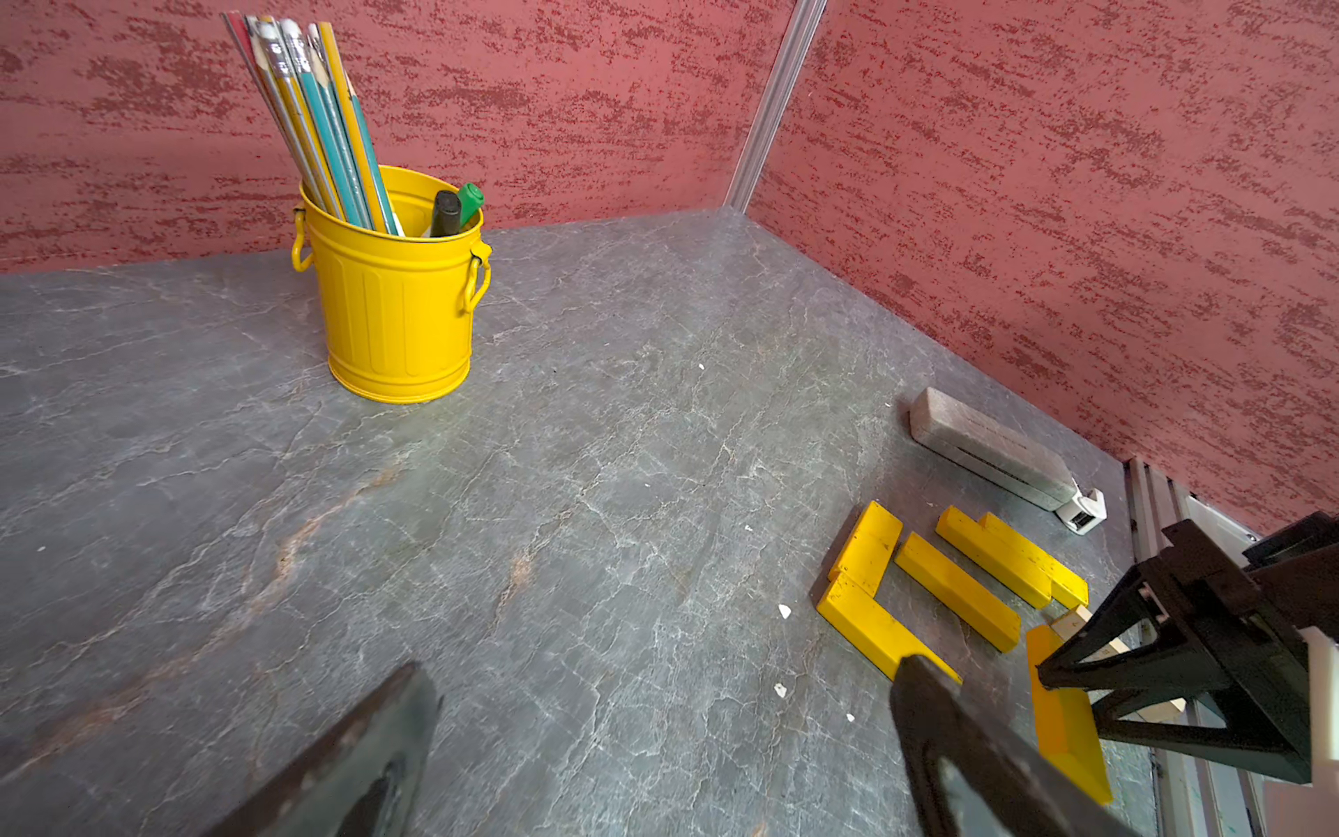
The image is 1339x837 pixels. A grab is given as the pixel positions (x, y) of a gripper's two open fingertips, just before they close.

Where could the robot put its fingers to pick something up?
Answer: [[826, 543], [889, 589]]

